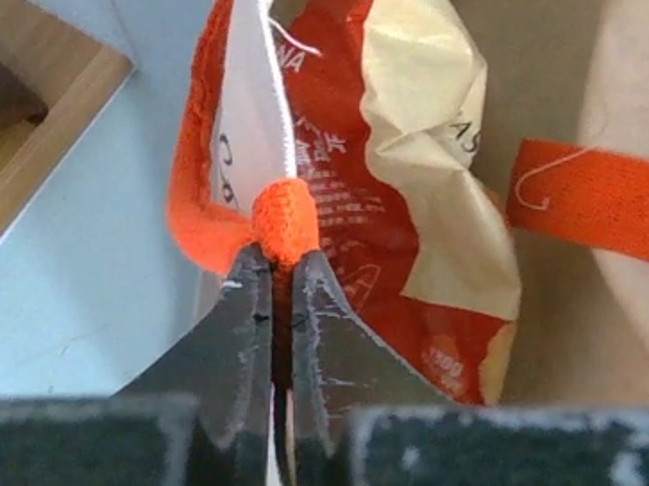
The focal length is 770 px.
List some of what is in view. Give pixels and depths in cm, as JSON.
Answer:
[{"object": "orange handle", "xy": [286, 220], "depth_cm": 13.6}]

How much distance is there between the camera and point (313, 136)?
29.7 cm

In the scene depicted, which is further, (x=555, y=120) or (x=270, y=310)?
(x=555, y=120)

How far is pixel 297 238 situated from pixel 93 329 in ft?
0.958

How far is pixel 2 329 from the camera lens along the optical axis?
0.399 meters

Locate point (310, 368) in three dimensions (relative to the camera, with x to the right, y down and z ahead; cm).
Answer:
(-0.2, 1.4, 9.1)

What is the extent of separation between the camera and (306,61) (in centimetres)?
29.1

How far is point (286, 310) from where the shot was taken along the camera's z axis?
4.61 inches

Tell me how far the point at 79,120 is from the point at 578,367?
0.947ft

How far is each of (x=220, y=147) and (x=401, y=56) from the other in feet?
0.446

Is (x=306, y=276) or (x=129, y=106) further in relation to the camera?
(x=129, y=106)

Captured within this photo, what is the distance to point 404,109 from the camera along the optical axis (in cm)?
28.5

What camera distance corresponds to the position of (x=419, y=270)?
1.031ft

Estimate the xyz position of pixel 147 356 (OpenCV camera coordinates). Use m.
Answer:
(-0.091, 0.058, 0.398)

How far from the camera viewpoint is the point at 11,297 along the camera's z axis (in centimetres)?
40.4

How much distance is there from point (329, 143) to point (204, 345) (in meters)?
0.209

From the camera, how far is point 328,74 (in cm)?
29.0

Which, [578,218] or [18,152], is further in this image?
[18,152]
